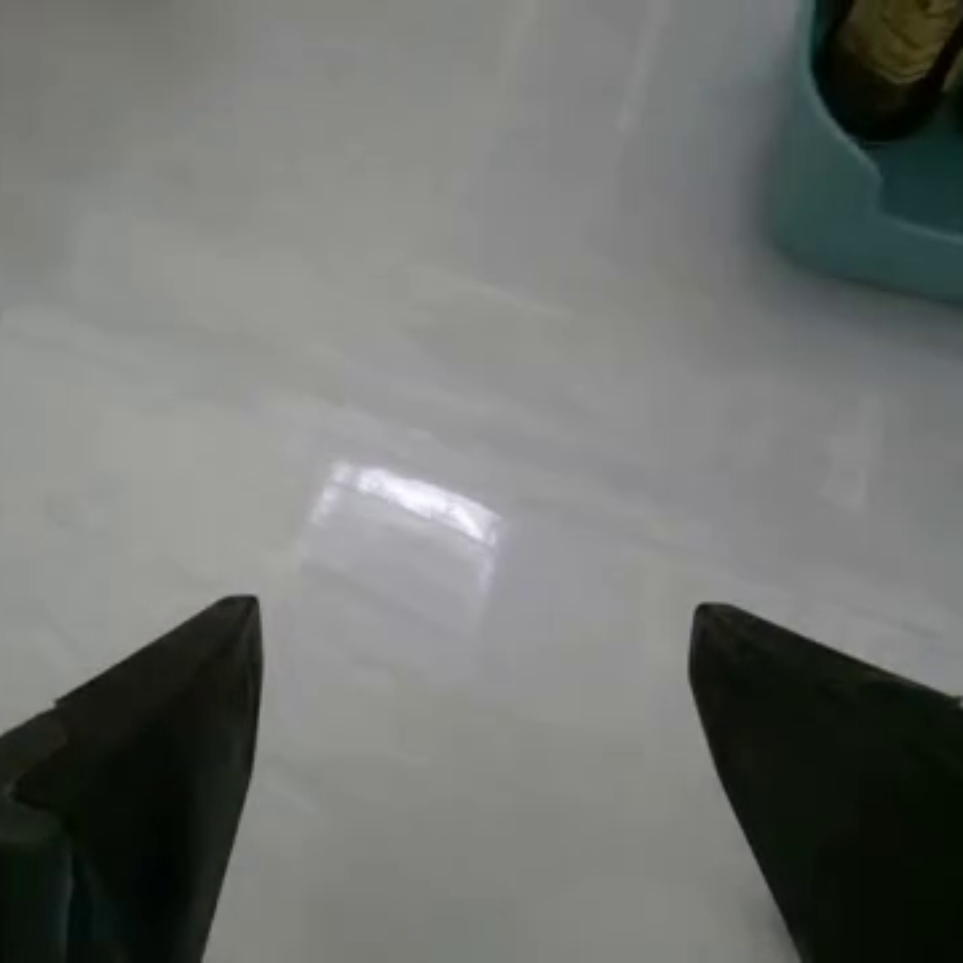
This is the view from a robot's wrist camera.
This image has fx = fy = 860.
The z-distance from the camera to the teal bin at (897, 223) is 262 millimeters.
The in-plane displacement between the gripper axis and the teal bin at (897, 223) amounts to 141 millimeters to the right and 39 millimeters up.
